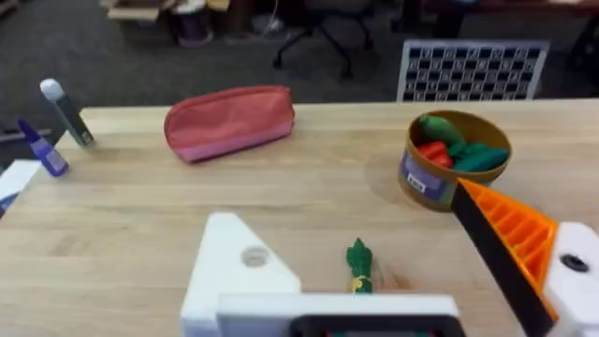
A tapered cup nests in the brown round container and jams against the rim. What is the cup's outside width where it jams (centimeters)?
Around 13.3 centimetres
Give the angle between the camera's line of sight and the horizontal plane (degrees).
Around 45 degrees
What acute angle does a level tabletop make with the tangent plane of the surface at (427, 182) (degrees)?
Around 85 degrees
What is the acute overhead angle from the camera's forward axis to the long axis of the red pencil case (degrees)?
Around 73 degrees
